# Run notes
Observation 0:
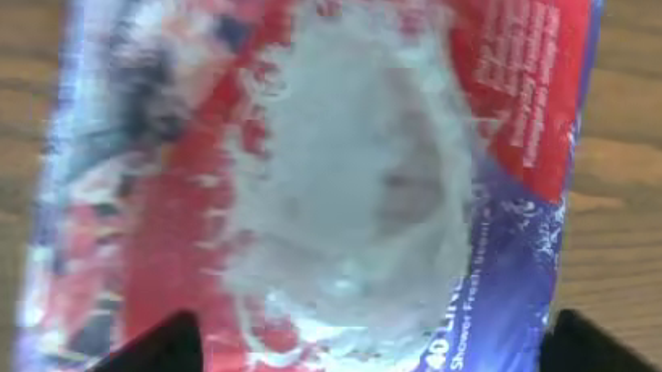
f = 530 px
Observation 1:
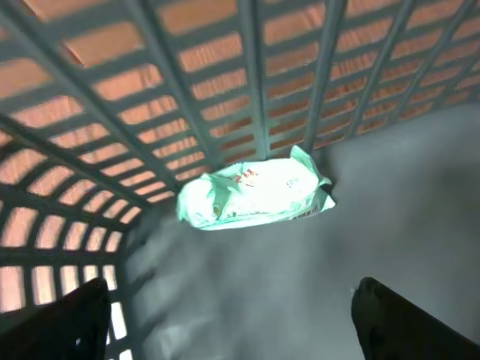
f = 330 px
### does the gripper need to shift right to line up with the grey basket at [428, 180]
yes

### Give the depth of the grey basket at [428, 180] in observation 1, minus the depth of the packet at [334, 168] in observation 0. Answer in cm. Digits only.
15.6

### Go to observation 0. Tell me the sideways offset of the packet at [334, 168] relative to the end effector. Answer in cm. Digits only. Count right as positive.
-0.7

